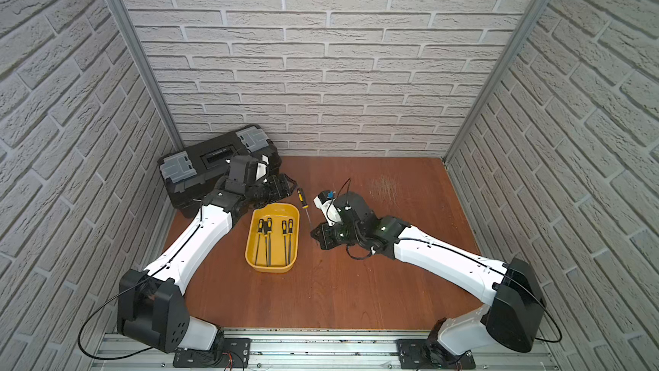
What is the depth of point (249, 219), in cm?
95.0
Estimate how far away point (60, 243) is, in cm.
63.2
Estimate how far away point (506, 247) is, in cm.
91.5
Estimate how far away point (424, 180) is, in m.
1.162
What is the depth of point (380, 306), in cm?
84.7
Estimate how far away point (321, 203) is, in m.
0.731
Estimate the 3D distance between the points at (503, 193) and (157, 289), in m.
1.037
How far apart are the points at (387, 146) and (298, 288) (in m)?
0.719
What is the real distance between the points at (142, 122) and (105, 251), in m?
0.439
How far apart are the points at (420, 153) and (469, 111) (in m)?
0.267
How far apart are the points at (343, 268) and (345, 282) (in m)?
0.046
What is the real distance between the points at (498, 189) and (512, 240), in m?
0.176
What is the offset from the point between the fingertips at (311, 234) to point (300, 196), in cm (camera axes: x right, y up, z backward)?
-3.0, 10.9, -0.9
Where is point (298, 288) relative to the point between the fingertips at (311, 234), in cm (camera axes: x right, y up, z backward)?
-3.8, -18.3, -7.4
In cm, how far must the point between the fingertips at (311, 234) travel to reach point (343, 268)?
20.7
